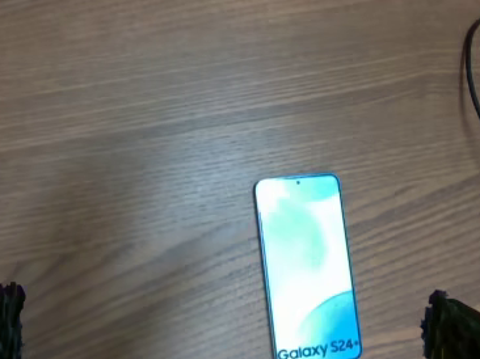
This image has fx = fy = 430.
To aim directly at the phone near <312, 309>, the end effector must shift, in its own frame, down.
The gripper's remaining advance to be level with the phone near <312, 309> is 0.194m.
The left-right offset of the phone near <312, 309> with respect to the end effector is 0.071m to the right.
